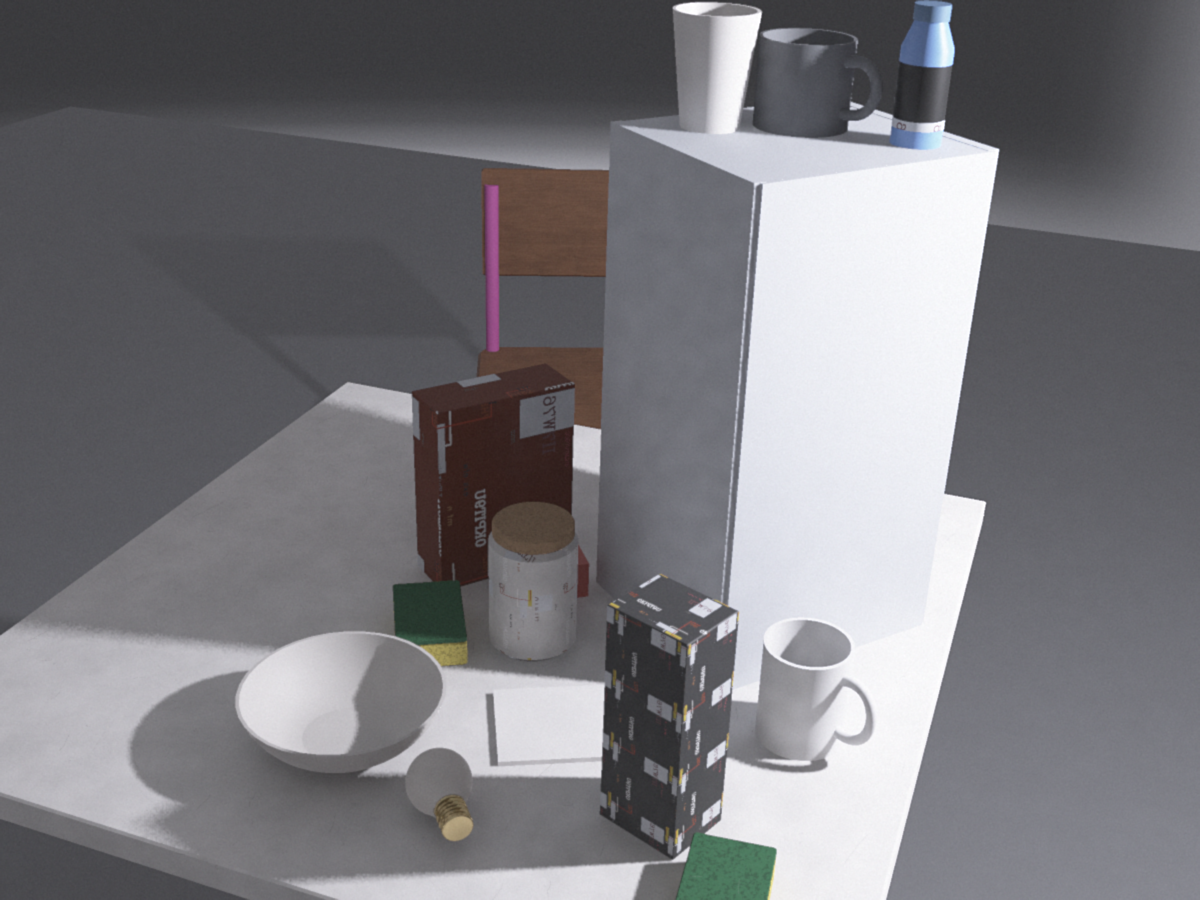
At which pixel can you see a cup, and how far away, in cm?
(713, 63), 117.0 cm

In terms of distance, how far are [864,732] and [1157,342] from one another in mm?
3589

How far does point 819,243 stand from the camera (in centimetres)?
111.7

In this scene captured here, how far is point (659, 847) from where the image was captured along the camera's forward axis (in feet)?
3.570

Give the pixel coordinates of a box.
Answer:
(666,712)

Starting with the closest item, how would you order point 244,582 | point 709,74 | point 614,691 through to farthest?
point 614,691 < point 709,74 < point 244,582

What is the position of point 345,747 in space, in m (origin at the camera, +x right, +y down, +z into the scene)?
(-0.220, 0.257, 1.189)

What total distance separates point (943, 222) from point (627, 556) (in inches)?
17.62

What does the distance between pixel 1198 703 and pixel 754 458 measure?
6.104 ft

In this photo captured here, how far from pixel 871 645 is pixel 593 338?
2.956 meters

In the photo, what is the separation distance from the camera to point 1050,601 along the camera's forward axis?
2968 mm

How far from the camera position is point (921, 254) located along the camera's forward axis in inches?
46.46

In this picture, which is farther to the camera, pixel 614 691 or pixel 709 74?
pixel 709 74

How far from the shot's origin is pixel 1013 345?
169.17 inches

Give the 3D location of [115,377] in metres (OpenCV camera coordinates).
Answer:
(-1.369, -0.205, 3.885)

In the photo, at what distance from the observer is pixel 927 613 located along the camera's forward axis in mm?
1412

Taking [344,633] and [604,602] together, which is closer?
[344,633]

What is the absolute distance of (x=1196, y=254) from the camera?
5177 mm

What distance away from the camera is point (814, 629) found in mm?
1223
